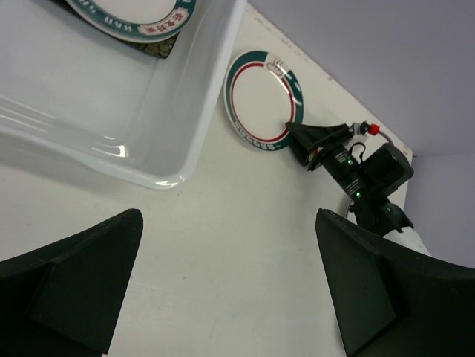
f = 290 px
Query: with the gripper stationary, does the round teal-rimmed plate located at [142, 18] need to move left to line up with it? Answer in JSON.
Result: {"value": false}
Query: What lateral direction should the gripper take to approach the black square plate located at [157, 50]? Answer in JSON.
Result: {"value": "left"}
Query: Does forward motion of 14cm put the gripper's fingertips on the near side of the point level with the black square plate located at [157, 50]? Answer in JSON.
Result: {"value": true}
